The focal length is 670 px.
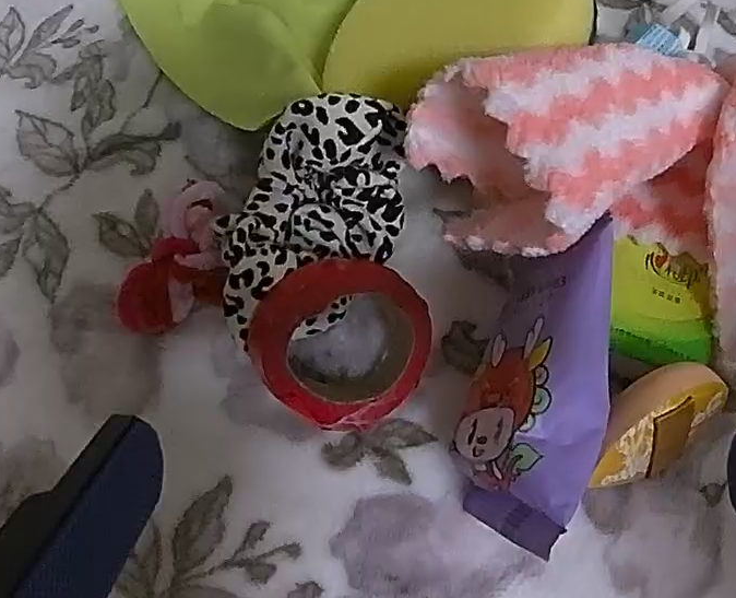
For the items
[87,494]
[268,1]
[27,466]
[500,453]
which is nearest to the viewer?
[87,494]

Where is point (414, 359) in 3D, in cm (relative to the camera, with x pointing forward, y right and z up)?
(21.9, 1.5, -2.0)

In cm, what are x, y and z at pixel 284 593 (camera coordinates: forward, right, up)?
(20.6, -2.9, -9.7)

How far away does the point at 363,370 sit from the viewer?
233mm

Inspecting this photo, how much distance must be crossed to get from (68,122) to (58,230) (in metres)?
0.06

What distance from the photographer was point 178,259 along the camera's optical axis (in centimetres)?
23.4

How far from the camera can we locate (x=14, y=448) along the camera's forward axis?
9.06 inches

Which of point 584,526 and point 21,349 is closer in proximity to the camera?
point 584,526

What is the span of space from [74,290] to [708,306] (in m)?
0.24

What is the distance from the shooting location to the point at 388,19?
0.24 m

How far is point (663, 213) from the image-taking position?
21.1 centimetres

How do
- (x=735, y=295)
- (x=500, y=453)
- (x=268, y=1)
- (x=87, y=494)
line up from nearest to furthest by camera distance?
(x=87, y=494) → (x=500, y=453) → (x=735, y=295) → (x=268, y=1)

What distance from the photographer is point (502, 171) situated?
184 mm

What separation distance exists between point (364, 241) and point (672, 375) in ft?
0.36

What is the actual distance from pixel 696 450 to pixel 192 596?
7.07 inches

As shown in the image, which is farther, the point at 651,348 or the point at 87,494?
the point at 651,348

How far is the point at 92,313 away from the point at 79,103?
4.41 inches

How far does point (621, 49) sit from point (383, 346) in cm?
12.7

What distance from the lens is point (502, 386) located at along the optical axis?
190mm

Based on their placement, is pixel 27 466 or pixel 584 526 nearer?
pixel 584 526

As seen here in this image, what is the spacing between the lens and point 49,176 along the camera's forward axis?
277mm

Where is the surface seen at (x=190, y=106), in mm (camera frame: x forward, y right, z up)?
(284, -81, 84)

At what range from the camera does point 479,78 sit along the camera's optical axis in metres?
0.17
